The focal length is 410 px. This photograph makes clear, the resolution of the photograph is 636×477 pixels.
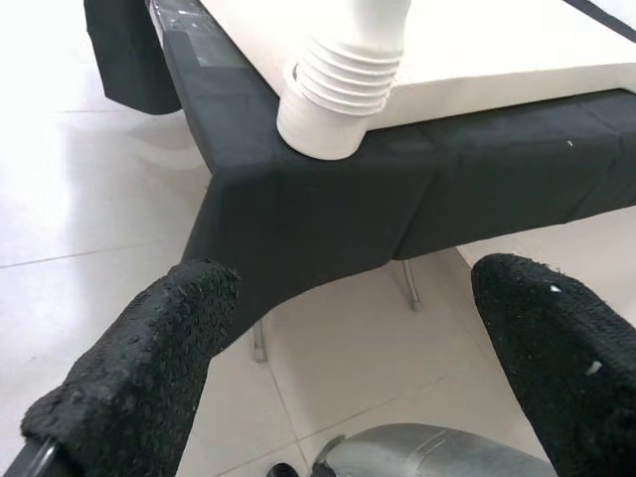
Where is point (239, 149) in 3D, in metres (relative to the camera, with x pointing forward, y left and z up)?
(0.262, 0.052, 0.058)

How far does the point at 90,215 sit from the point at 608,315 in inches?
42.00

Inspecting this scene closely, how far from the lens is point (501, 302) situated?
87mm

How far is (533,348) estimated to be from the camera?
76 mm

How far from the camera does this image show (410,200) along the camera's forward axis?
0.34 metres

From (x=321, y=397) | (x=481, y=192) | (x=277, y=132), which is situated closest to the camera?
(x=277, y=132)

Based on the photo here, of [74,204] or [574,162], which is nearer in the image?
[574,162]

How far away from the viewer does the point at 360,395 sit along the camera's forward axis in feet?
2.94

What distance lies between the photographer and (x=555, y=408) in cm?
7.0

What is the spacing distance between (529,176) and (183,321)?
38.6cm

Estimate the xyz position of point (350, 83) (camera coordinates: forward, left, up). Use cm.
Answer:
(22.1, -1.6, 8.6)

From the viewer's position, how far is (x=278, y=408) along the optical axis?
83.0cm

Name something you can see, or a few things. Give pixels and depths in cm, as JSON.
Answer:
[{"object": "threaded socket", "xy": [333, 94], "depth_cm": 22.7}]

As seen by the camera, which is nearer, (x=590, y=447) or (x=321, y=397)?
(x=590, y=447)

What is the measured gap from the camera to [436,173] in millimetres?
330

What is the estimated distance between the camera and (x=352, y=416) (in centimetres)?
86.4

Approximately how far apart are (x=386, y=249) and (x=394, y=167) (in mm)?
105
